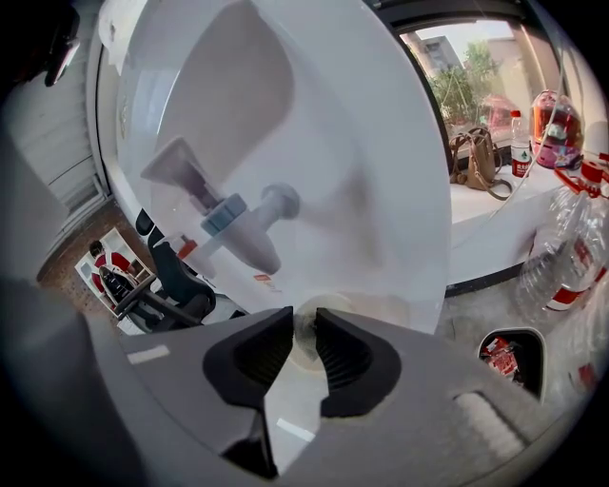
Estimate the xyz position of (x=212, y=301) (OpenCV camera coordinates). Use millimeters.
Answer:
(-577, 382, 774)

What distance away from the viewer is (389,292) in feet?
0.386

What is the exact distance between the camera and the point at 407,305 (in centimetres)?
11.6

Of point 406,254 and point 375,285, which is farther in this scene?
point 375,285

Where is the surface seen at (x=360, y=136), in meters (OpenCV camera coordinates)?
(0.030, -0.056, 0.065)

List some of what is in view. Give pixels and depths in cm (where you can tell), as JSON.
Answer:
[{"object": "bag", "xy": [472, 163]}, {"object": "blue tap", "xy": [227, 213], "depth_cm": 6.1}]

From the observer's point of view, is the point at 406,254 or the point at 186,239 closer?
the point at 406,254

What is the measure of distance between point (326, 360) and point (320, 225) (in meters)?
0.100

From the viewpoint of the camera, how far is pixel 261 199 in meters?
0.108

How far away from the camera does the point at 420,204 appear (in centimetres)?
7.3

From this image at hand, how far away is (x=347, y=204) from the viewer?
92 mm

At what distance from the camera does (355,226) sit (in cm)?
9.9

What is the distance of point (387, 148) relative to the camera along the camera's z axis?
2.53 inches

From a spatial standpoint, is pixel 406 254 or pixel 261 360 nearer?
pixel 261 360

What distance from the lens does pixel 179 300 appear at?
0.699m

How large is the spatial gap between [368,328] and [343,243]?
63 mm

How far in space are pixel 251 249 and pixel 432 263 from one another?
12.7cm

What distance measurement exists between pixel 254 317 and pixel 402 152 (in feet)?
0.432
